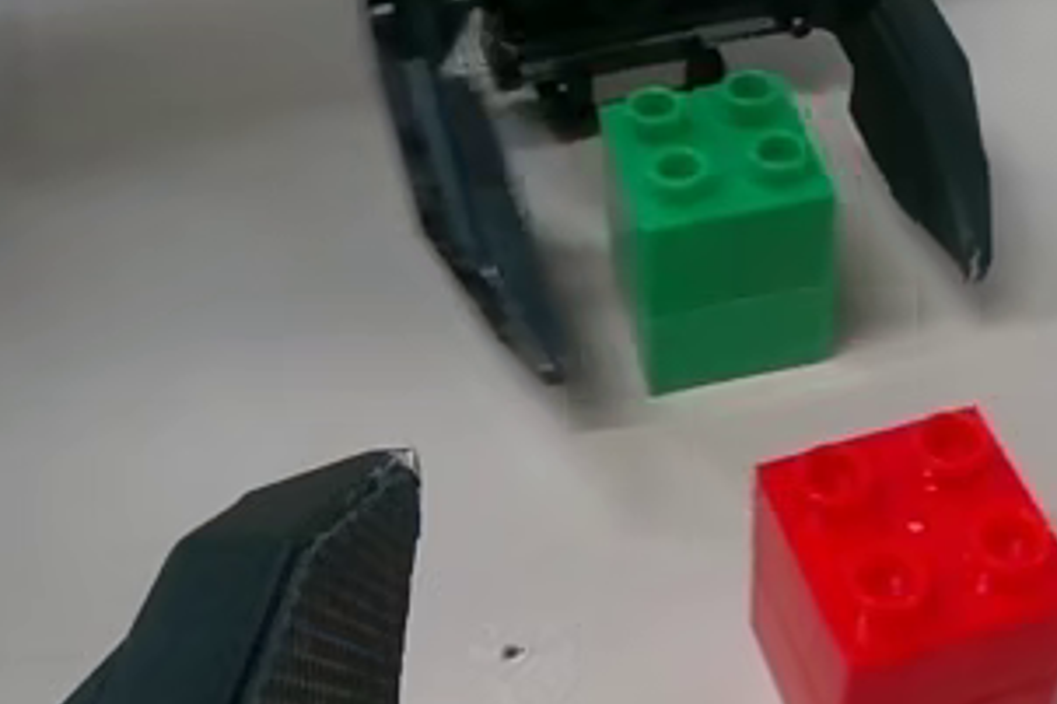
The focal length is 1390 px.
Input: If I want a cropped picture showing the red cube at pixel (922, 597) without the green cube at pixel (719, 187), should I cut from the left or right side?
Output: left
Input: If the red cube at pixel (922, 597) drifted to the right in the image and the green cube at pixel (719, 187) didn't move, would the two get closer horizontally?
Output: no
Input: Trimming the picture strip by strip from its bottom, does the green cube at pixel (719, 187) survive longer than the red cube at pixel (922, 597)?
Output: yes
